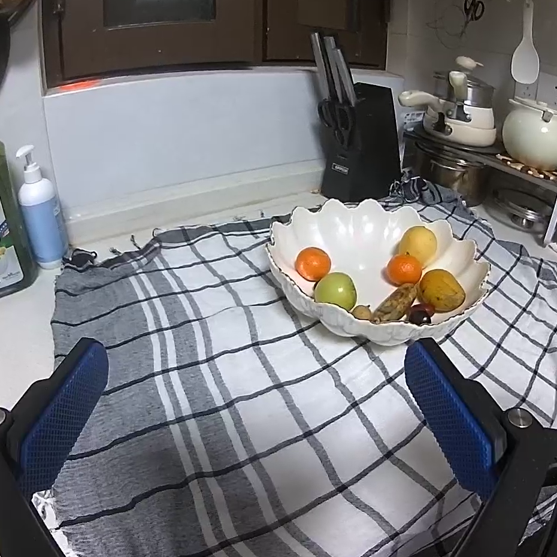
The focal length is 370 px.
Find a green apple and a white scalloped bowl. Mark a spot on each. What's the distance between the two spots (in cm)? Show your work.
Green apple: pixel (335, 290), depth ~ 39.8 cm
White scalloped bowl: pixel (358, 238), depth ~ 54.0 cm
Difference across the image ~ 8.7 cm
Depth difference = 54.0 - 39.8 = 14.2 cm
Straight-line distance = sqrt(difference across the image**2 + depth difference**2) = sqrt(8.7**2 + 14.2**2) = 16.7 cm
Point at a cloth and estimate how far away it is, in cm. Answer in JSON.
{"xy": [255, 457], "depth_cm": 26.7}
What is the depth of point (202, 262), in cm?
52.8
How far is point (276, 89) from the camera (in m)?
0.644
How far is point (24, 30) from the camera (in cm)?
39.1
